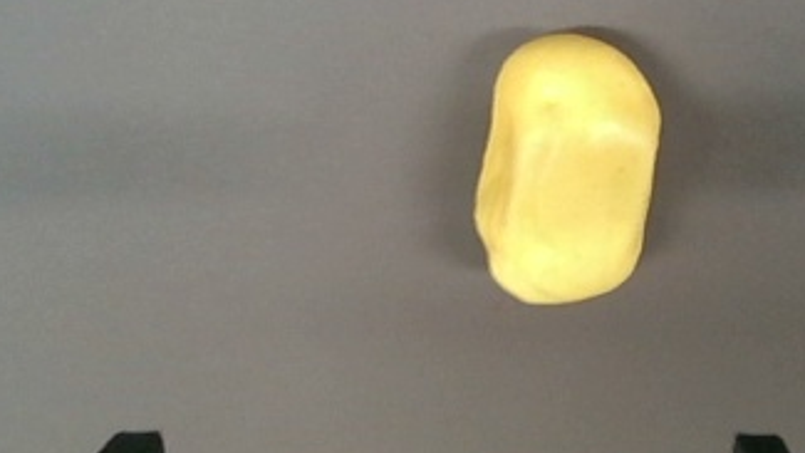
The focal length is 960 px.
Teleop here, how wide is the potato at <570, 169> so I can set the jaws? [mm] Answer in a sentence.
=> To fit around the potato at <570, 169>, the fingers should spread 55 millimeters.
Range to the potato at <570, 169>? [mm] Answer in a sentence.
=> The distance between the lens and the potato at <570, 169> is 296 millimeters.
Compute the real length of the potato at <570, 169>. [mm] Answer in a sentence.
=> End to end, the potato at <570, 169> spans about 87 millimeters.
